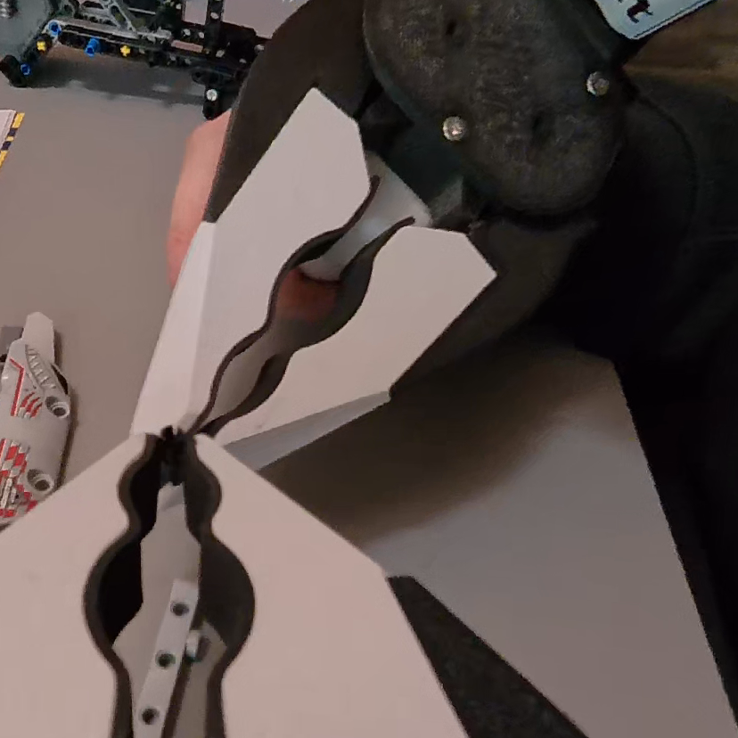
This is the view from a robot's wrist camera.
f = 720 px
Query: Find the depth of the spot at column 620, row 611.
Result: Roughly 0.228 m.
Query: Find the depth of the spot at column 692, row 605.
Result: Roughly 0.234 m.
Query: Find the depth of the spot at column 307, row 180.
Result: Roughly 0.179 m.
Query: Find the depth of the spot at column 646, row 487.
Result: Roughly 0.267 m.
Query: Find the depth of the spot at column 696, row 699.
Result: Roughly 0.212 m.
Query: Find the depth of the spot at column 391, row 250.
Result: Roughly 0.188 m.
